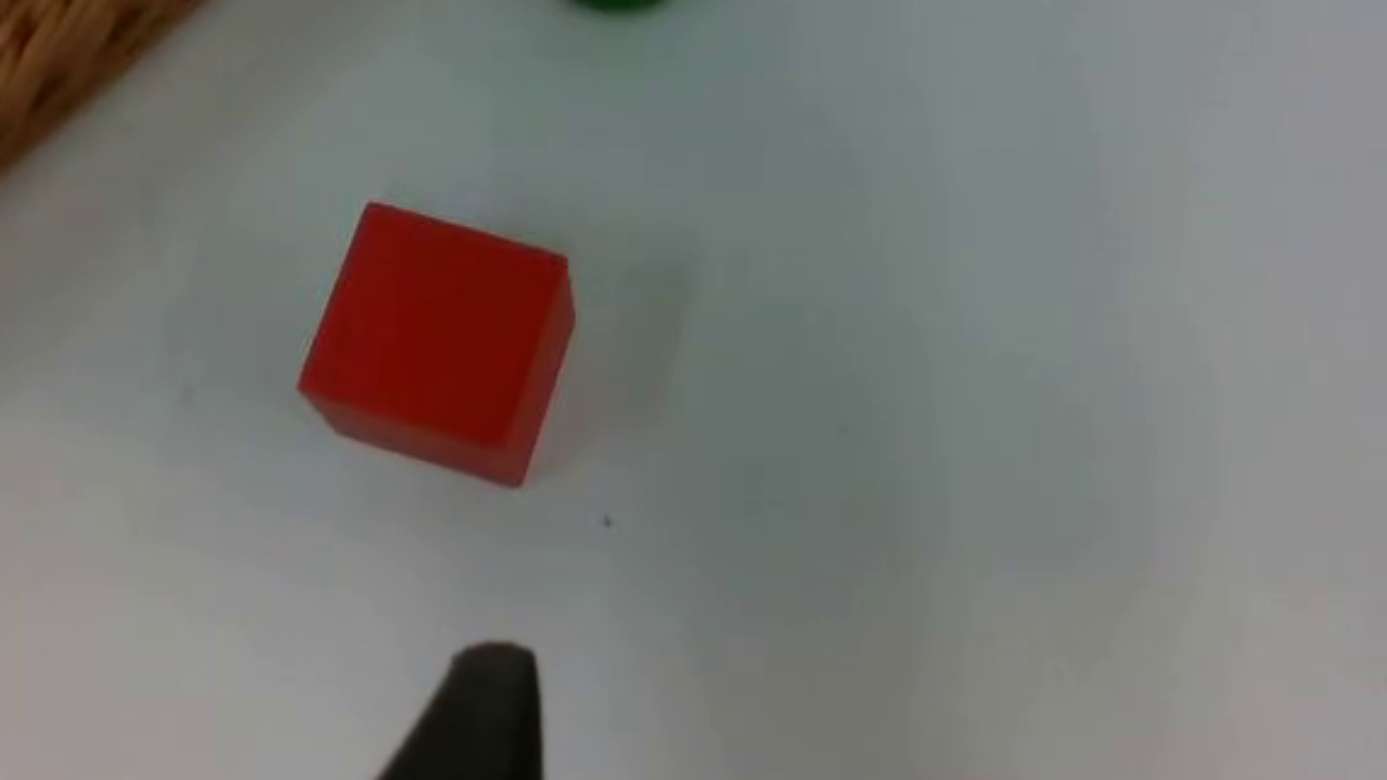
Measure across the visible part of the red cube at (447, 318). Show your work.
True size ≈ 5.6 cm
Edges: (405, 452), (475, 231)
Apparent size = √((475 − 405)² + (452 − 231)²) = 232 px
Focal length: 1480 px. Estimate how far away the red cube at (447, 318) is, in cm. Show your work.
Distance = focal length × true size ÷ apparent size = 1480 × 5.6 ÷ 232 = 35.7 cm
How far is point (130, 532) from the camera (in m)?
0.374
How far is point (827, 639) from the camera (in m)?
0.363
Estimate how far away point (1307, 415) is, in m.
0.378
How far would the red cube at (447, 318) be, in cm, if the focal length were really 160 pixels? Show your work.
Distance = focal length × true size ÷ apparent size = 160 × 5.6 ÷ 232 = 3.9 cm
